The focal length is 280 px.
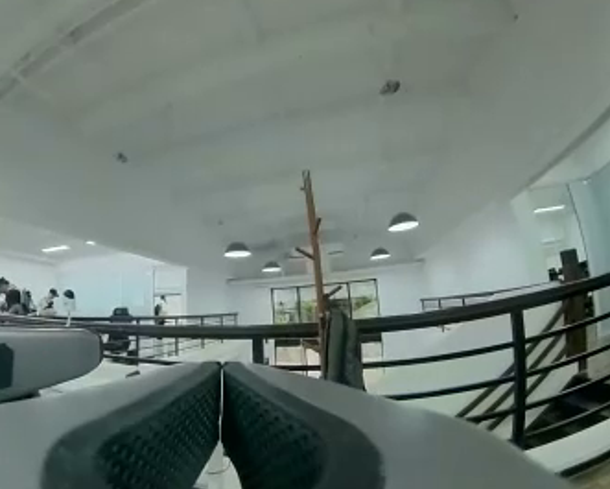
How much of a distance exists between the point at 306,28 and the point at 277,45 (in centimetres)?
34.7

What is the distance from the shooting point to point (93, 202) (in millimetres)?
3877

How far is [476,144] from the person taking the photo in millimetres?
4102

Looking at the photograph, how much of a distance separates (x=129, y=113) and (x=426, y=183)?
5871 mm

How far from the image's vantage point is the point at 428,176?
19.373ft

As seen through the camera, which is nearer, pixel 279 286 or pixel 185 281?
pixel 185 281

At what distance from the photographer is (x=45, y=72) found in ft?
5.781

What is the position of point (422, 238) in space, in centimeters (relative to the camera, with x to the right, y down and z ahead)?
(285.8, -11.4, 686.4)

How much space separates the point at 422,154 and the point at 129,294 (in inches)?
270.21

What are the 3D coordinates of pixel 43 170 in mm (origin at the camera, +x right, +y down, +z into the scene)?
(-3794, -1093, 2844)

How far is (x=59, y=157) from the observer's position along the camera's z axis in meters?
2.910

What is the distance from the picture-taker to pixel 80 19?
134.2 cm

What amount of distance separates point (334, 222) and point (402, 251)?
1868 mm

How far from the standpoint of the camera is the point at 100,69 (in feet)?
6.823

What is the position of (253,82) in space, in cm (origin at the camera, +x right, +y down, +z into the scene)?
(-52.6, -192.0, 296.1)

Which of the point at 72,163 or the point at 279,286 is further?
the point at 279,286

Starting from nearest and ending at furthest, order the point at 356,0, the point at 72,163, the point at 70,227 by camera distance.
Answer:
the point at 356,0
the point at 72,163
the point at 70,227

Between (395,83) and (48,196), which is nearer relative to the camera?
(395,83)

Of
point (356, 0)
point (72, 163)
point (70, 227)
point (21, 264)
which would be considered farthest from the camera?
point (21, 264)

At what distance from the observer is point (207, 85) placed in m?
2.796

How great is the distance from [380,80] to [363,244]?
15.639 ft

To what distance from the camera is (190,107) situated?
313.8cm

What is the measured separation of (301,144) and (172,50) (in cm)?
259.2
